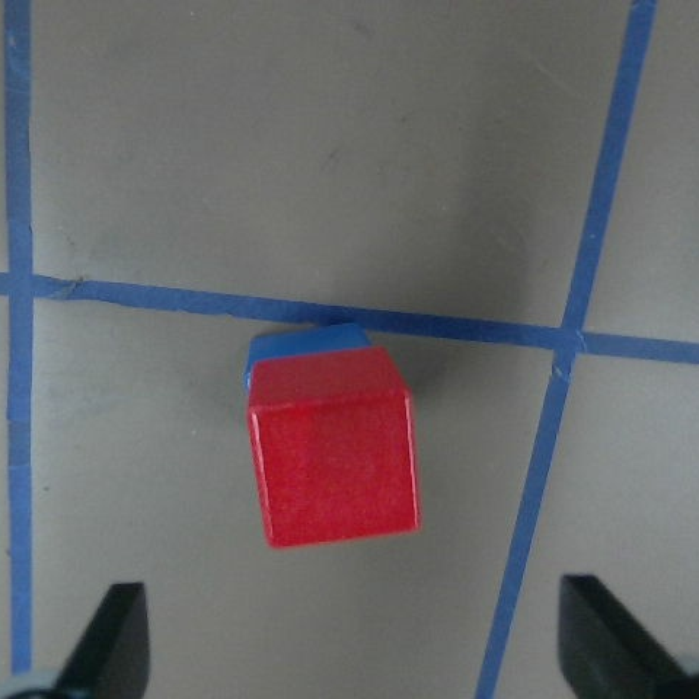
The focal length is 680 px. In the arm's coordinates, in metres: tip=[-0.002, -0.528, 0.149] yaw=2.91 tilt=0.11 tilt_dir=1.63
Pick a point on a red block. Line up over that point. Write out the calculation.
Red block: pixel (329, 414)
Where the gripper would land: (331, 501)
Error right in the image ≈ -0.001 m
Error up in the image ≈ 0.029 m
Image right, in the arm's axes = (cos(yaw), sin(yaw)) = (cos(2.91), sin(2.91)) = (-0.973, 0.230)
Image up, in the arm's axes = (-sin(yaw), cos(yaw)) = (-0.230, -0.973)
Move = error right * image right + error up * image up = -0.001 * (-0.973, 0.230) + 0.029 * (-0.230, -0.973) = (-0.006, -0.028) m
New position = tip + move = (-0.002, -0.528) + (-0.006, -0.028) = (-0.008, -0.556) m
Distance to move = sqrt((-0.006)^2 + (-0.028)^2) = 0.029 m
Lined up to begin with (within 0.02 m)? 0.029 >= 0.02, so no
